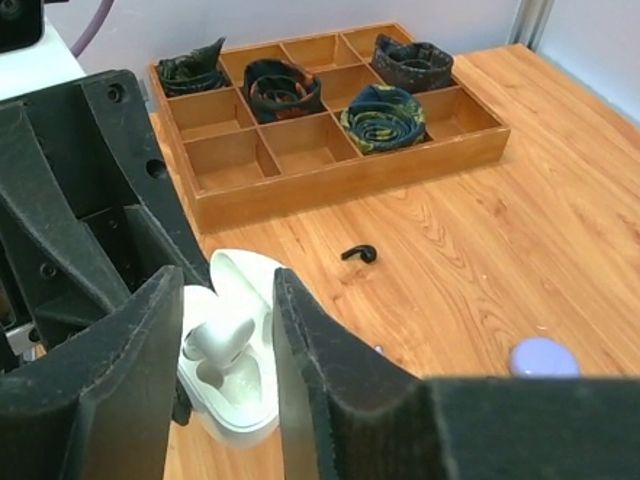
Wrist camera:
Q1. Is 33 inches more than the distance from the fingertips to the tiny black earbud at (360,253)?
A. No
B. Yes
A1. B

